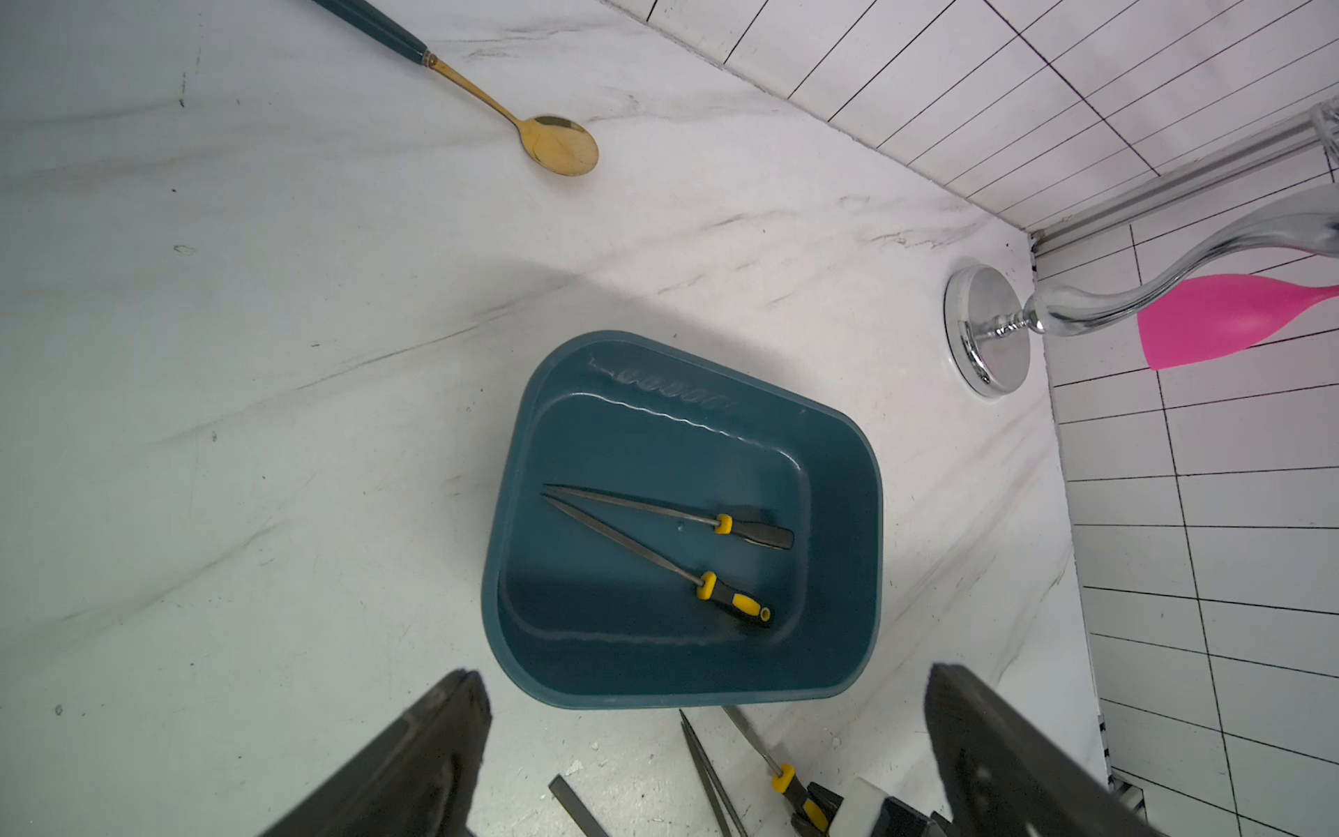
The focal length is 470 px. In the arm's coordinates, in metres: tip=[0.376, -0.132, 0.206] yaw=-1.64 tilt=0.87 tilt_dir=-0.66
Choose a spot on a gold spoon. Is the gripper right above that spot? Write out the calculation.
Gold spoon: at (557, 146)
Going straight down, the gripper lands at: (497, 589)
Offset right in the image: about 0.013 m
Offset up in the image: about 0.256 m
Image right, in the arm's axes = (cos(yaw), sin(yaw)) = (cos(-1.64), sin(-1.64)) = (-0.069, -0.998)
Image up, in the arm's axes = (-sin(yaw), cos(yaw)) = (0.998, -0.069)
Move = offset right * image right + offset up * image up = 0.013 * (-0.069, -0.998) + 0.256 * (0.998, -0.069) = (0.255, -0.031) m
Goal = tip + move = (0.376, -0.132) + (0.255, -0.031) = (0.631, -0.163) m
Distance to move = sqrt(0.255^2 + (-0.031)^2) = 0.257 m
Lined up (within 0.02 m)? 0.257 >= 0.02, so no
